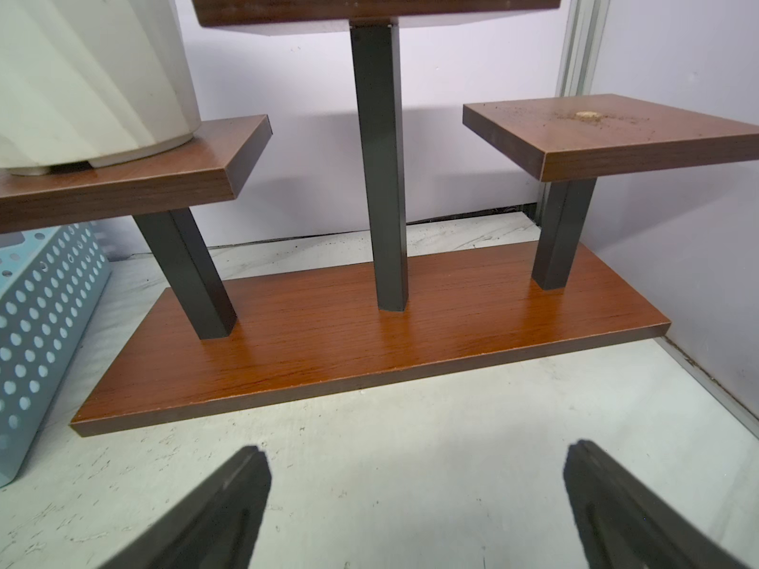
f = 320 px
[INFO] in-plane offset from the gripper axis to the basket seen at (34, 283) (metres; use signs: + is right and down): (-0.310, 0.031)
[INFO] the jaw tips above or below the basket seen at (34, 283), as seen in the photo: below
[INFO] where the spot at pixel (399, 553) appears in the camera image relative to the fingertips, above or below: below
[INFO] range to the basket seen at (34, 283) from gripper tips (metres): 0.352
